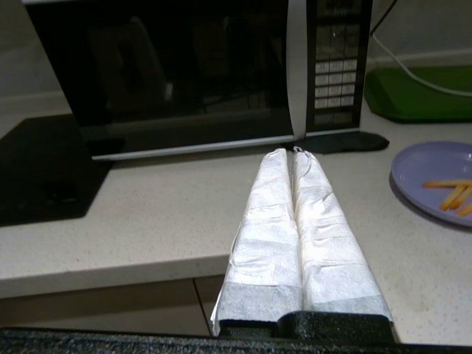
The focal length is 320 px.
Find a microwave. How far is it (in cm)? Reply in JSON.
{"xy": [193, 75], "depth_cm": 49.1}
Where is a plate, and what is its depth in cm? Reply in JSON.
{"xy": [435, 160], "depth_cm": 50.7}
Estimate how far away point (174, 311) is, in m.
0.487
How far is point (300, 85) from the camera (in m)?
0.485
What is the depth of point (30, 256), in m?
0.427
